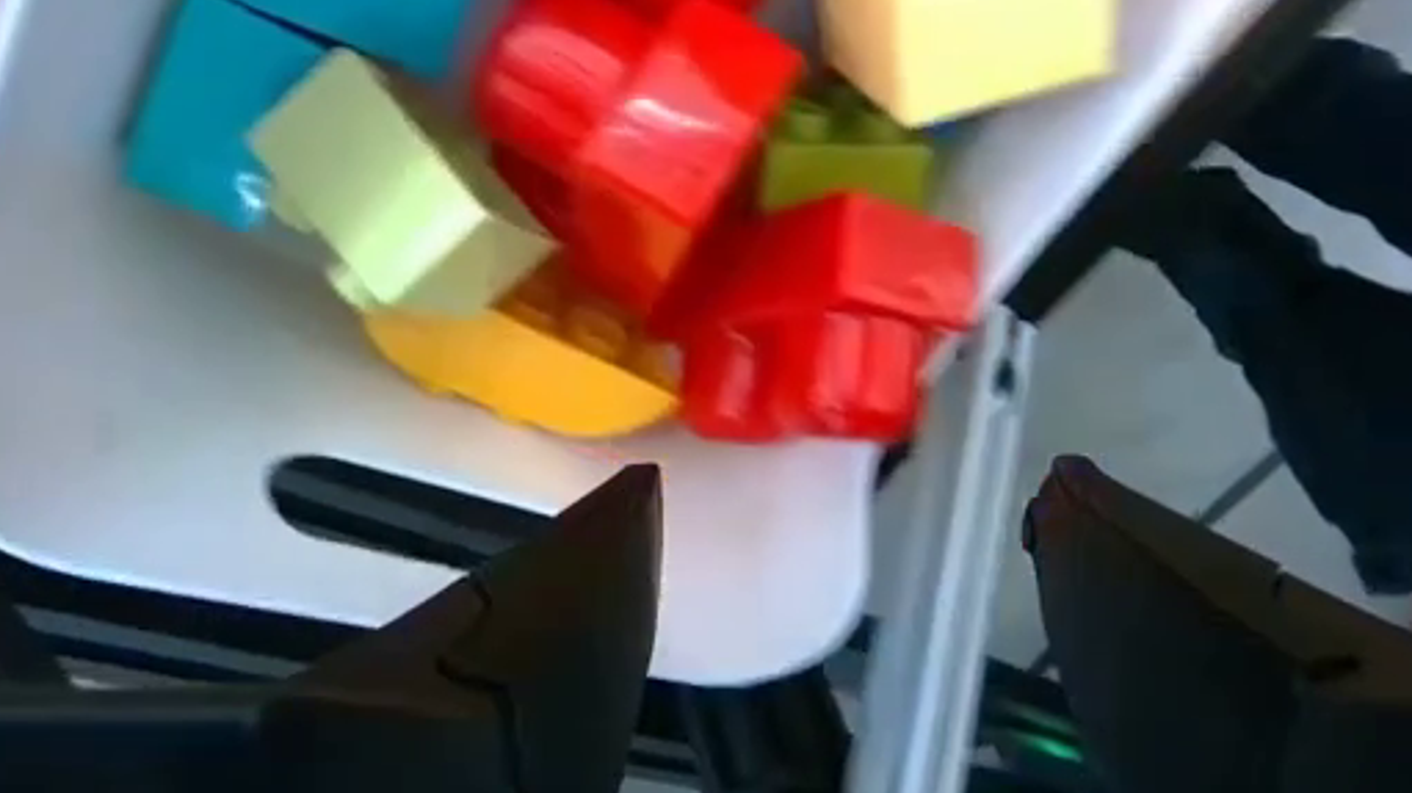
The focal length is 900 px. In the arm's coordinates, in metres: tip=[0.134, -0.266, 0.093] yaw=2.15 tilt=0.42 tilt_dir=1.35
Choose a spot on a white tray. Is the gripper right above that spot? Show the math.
White tray: at (128, 357)
Where the gripper would land: (717, 241)
Offset right in the image ≈ -0.091 m
Offset up in the image ≈ 0.002 m
Image right, in the arm's axes = (cos(yaw), sin(yaw)) = (cos(2.15), sin(2.15)) = (-0.547, 0.837)
Image up, in the arm's axes = (-sin(yaw), cos(yaw)) = (-0.837, -0.547)
Move = offset right × image right + offset up × image up = -0.091 × (-0.547, 0.837) + 0.002 × (-0.837, -0.547) = (0.048, -0.077) m
Target = tip + move = (0.134, -0.266) + (0.048, -0.077) = (0.182, -0.343) m
Distance to move = √(0.048² + (-0.077)²) = 0.091 m
Lined up (within 0.02 m)? 0.091 ≥ 0.02, so no
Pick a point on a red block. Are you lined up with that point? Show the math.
Red block: at (631, 106)
Where the gripper would land: (717, 241)
Offset right in the image ≈ -0.015 m
Offset up in the image ≈ 0.034 m
Image right, in the arm's axes = (cos(yaw), sin(yaw)) = (cos(2.15), sin(2.15)) = (-0.547, 0.837)
Image up, in the arm's axes = (-sin(yaw), cos(yaw)) = (-0.837, -0.547)
Move = offset right × image right + offset up × image up = -0.015 × (-0.547, 0.837) + 0.034 × (-0.837, -0.547) = (-0.020, -0.031) m
Target = tip + move = (0.134, -0.266) + (-0.020, -0.031) = (0.114, -0.297) m
Distance to move = √((-0.020)² + (-0.031)²) = 0.037 m
Lined up (within 0.02 m)? 0.037 ≥ 0.02, so no
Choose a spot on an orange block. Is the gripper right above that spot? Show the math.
Orange block: at (551, 360)
Where the gripper would land: (717, 241)
Offset right in the image ≈ -0.031 m
Offset up in the image ≈ -0.020 m
Image right, in the arm's axes = (cos(yaw), sin(yaw)) = (cos(2.15), sin(2.15)) = (-0.547, 0.837)
Image up, in the arm's axes = (-sin(yaw), cos(yaw)) = (-0.837, -0.547)
Move = offset right × image right + offset up × image up = -0.031 × (-0.547, 0.837) + (-0.020) × (-0.837, -0.547) = (0.034, -0.015) m
Target = tip + move = (0.134, -0.266) + (0.034, -0.015) = (0.168, -0.281) m
Distance to move = √(0.034² + (-0.015)²) = 0.037 m
Lined up (within 0.02 m)? 0.037 ≥ 0.02, so no
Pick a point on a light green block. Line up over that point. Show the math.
Light green block: at (385, 180)
Where the gripper would land: (717, 241)
Offset right in the image ≈ -0.049 m
Offset up in the image ≈ 0.026 m
Image right, in the arm's axes = (cos(yaw), sin(yaw)) = (cos(2.15), sin(2.15)) = (-0.547, 0.837)
Image up, in the arm's axes = (-sin(yaw), cos(yaw)) = (-0.837, -0.547)
Move = offset right × image right + offset up × image up = -0.049 × (-0.547, 0.837) + 0.026 × (-0.837, -0.547) = (0.005, -0.055) m
Target = tip + move = (0.134, -0.266) + (0.005, -0.055) = (0.139, -0.321) m
Distance to move = √(0.005² + (-0.055)²) = 0.055 m
Already lined up (within 0.02 m)? 0.055 ≥ 0.02, so no
